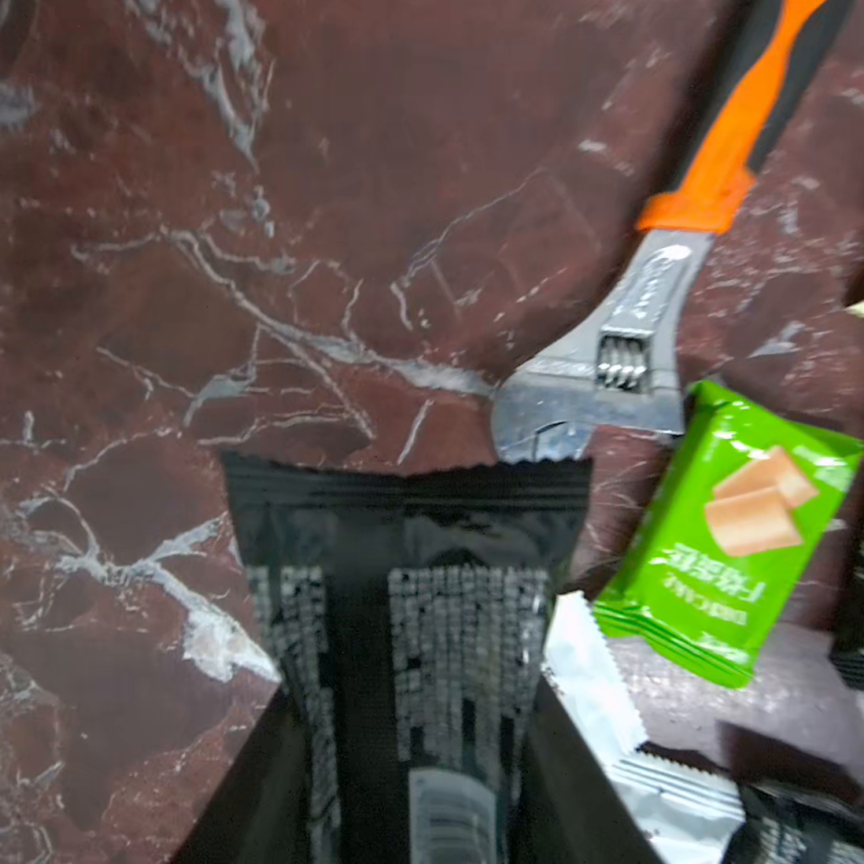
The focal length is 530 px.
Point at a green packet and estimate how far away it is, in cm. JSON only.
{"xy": [755, 485], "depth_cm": 15.5}
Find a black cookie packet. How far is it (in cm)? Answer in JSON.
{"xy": [802, 826], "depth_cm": 16.3}
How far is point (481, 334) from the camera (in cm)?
16.8
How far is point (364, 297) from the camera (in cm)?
16.9
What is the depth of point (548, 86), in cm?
16.2
